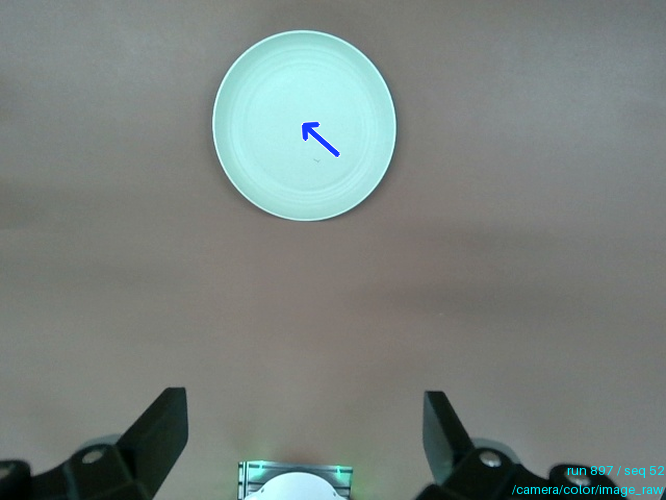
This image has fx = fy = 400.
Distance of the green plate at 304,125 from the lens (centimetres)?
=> 51.4 centimetres
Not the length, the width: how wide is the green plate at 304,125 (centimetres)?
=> 22.5 centimetres
